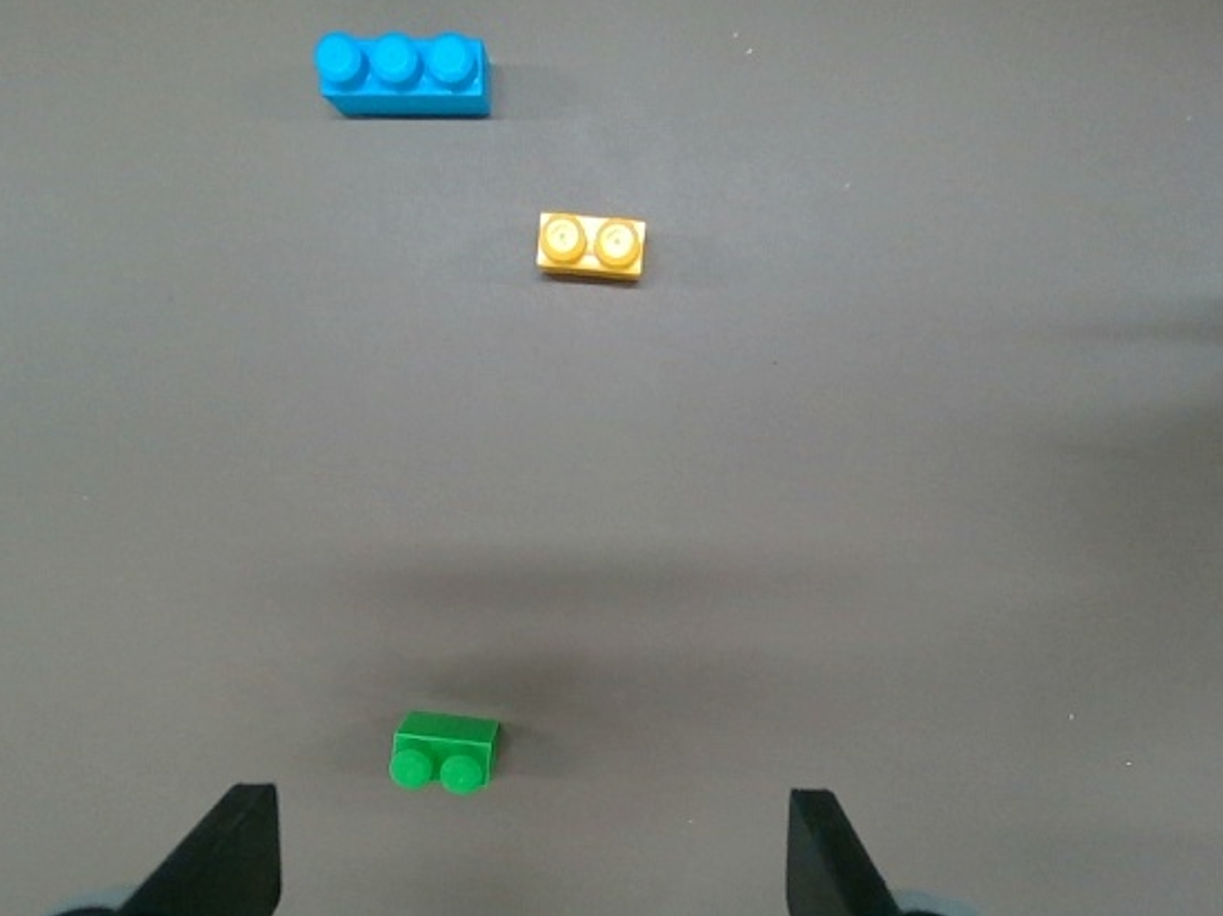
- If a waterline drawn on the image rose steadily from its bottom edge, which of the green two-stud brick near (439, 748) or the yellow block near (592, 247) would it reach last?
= the yellow block
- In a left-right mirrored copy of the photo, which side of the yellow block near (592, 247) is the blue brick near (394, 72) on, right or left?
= right
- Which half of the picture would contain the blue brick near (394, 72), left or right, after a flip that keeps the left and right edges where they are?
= left
